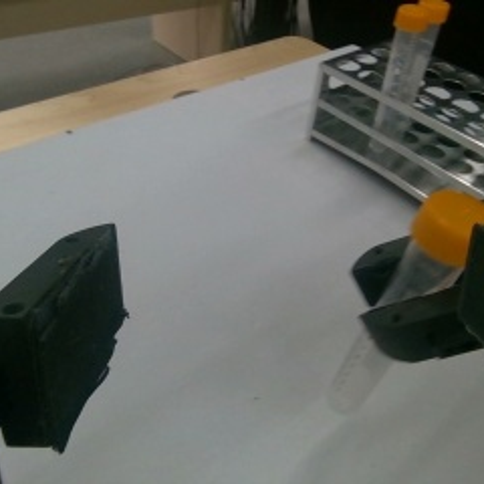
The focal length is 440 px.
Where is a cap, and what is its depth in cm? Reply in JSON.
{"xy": [452, 210], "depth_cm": 11.7}
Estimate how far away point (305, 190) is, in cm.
35.3
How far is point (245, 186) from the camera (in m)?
0.35
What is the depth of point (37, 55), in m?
2.01
